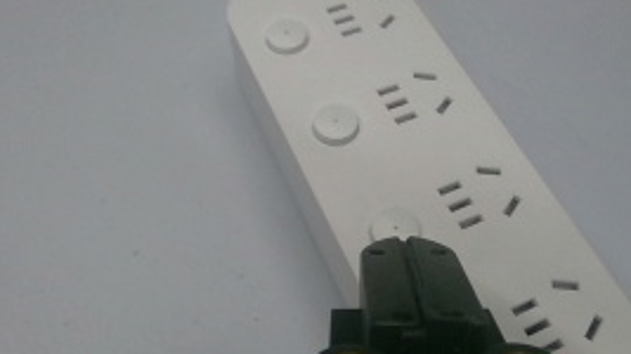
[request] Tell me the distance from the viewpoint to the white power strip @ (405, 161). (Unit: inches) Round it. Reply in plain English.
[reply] From the viewpoint of this photo, the white power strip @ (405, 161) is 6 in away.
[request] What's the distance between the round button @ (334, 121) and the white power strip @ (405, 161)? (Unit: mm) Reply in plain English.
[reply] A straight line from the round button @ (334, 121) to the white power strip @ (405, 161) would be 26 mm long.
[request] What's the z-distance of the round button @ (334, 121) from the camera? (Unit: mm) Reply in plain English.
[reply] The estimated depth of the round button @ (334, 121) from the camera is 163 mm.
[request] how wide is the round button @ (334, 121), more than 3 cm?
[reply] nope
